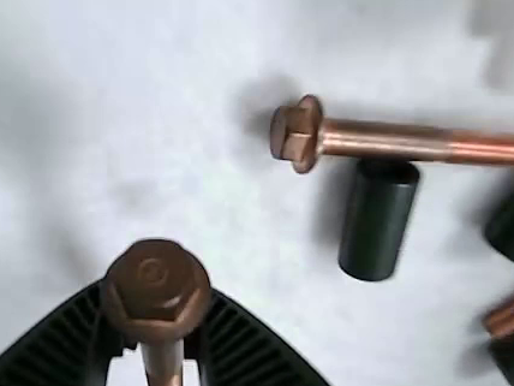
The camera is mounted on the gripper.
**Order the copper bolt located at (x=156, y=279) and the black sleeve located at (x=378, y=218) by distance to the camera: which is closest? Tell me briefly.**
The copper bolt is closer.

**Give an estimate of the overall length of the black sleeve located at (x=378, y=218). Tell me briefly.**
3.8 cm or so.

